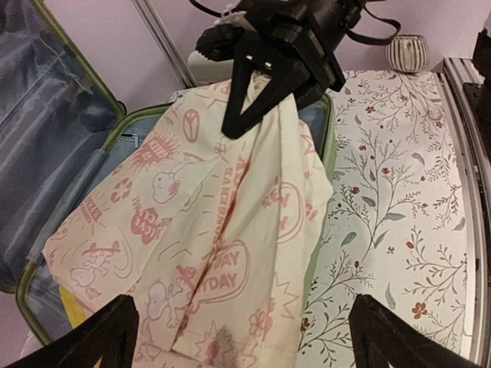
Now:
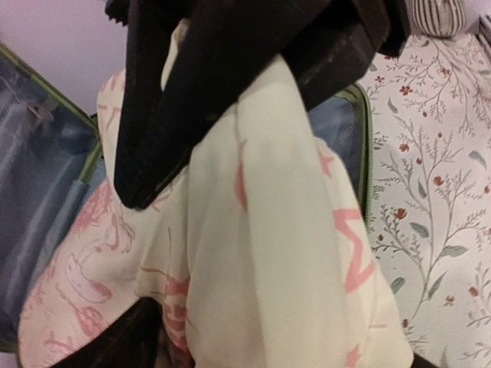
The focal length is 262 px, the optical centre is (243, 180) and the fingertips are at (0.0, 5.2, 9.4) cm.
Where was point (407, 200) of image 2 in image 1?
[361, 182]
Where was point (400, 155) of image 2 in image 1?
[358, 152]
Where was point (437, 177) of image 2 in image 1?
[385, 168]
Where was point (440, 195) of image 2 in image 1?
[386, 180]
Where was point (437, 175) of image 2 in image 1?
[385, 167]
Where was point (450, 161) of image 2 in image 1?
[396, 158]
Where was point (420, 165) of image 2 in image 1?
[372, 160]
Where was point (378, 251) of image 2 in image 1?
[337, 214]
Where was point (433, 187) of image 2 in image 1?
[381, 174]
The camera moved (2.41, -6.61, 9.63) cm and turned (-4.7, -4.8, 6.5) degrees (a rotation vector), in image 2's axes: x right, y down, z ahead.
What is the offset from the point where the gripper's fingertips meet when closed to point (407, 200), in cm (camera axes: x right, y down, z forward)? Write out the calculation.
In image 1: (361, 182)
Lens distortion: too large to triangulate
Estimated depth ≈ 23.0 cm
Right of the camera ≈ 16.7 cm
Down from the camera ≈ 2.0 cm
From the fingertips = (right, down, depth) - fingertips = (16.7, 2.0, 23.0) - (0.0, 5.2, 9.4) = (16.7, -3.2, 13.6) cm
Between the fingers? no
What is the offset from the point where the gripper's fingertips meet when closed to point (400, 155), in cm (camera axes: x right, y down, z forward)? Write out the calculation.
In image 1: (358, 152)
Lens distortion: noticeable, but triangulation still works here
Corrected for the turn = (358, 152) rotated by (4.7, 4.8, -6.5) degrees = (382, 113)
Disparity in y = 113 - 155 = -42 px
Pixels from centre = 113 - 180 = -67 px
Depth = (focal length · move down - pixels from centre · move ahead) / disparity = (262 · (-6.61) - (-67) · 9.63) / (-42) = (-1731.82 - (-645.21)) / (-42) = -1086.61 / (-42) = 25.9 cm
Right of the camera ≈ 17.7 cm
Down from the camera ≈ -2.8 cm
From the fingertips = (right, down, depth) - fingertips = (17.7, -2.8, 25.9) - (0.0, 5.2, 9.4) = (17.7, -8.0, 16.5) cm
Between the fingers? no
